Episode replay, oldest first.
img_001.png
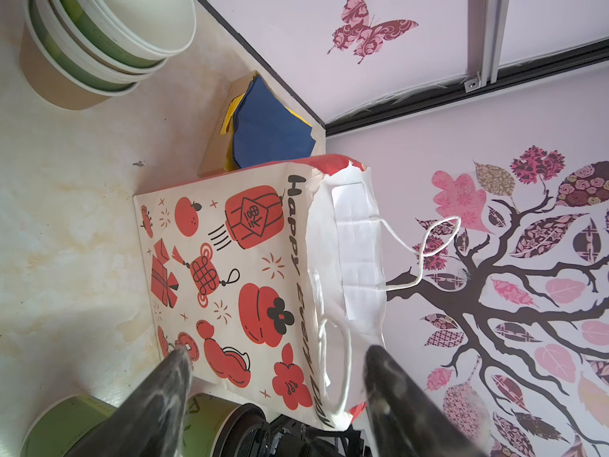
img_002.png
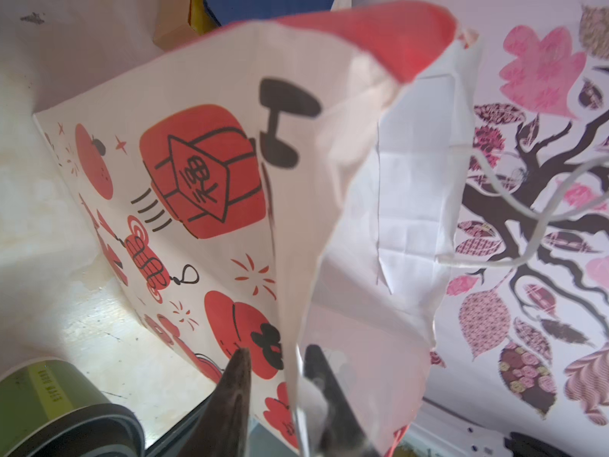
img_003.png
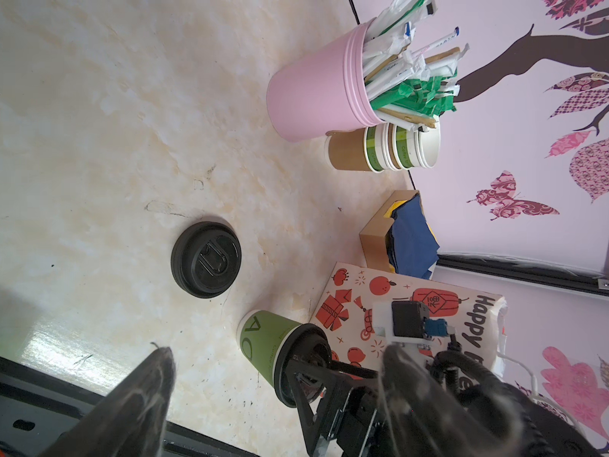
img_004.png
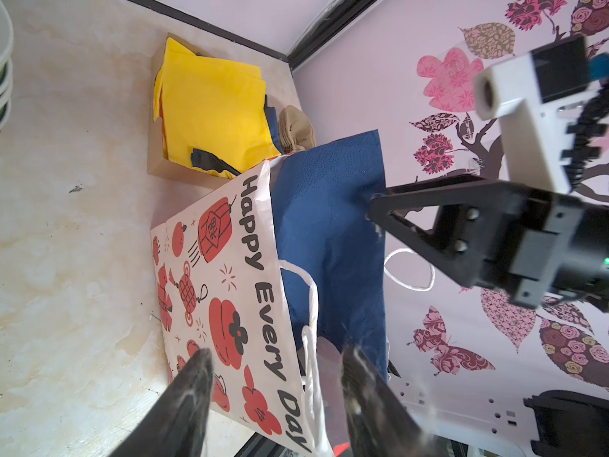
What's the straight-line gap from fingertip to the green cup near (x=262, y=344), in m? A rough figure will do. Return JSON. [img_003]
{"estimate_m": 0.24}

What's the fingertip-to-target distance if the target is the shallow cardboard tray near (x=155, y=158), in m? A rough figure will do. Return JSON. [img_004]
{"estimate_m": 0.34}

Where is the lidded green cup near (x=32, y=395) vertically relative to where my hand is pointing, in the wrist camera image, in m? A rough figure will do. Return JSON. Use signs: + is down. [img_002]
{"down_m": 0.09}

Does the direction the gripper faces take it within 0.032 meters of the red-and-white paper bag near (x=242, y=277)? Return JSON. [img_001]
{"estimate": false}

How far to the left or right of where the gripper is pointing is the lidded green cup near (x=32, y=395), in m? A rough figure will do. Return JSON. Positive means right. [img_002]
{"right_m": -0.16}

